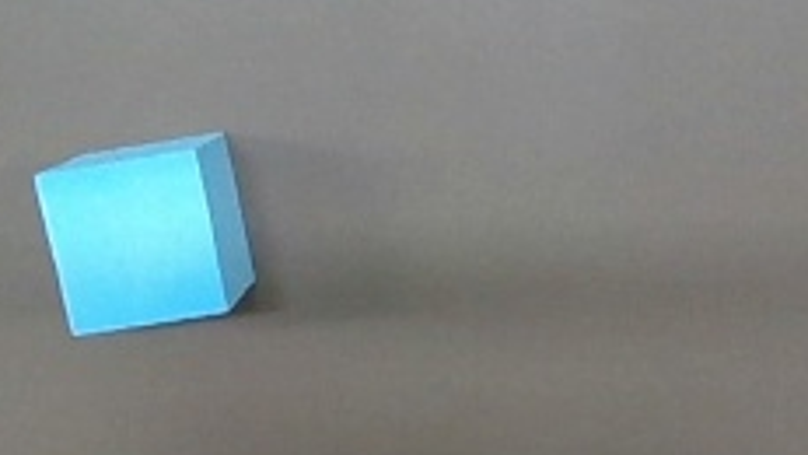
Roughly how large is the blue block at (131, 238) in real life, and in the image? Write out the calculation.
Physical span ≈ 6.8 cm
Edges: (53, 255), (238, 217)
Span in the image = √((238 − 53)² + (255 − 217)²) = 189 px
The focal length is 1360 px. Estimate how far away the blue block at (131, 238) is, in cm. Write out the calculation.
Distance = focal length × physical span / span in the image = 1360 × 6.8 / 189 = 48.9 cm
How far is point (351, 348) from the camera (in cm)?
56.4
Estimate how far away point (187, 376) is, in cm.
56.7
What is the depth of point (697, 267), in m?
0.555
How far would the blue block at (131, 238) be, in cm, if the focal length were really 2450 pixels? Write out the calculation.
Distance = focal length × physical span / span in the image = 2450 × 6.8 / 189 = 88.1 cm
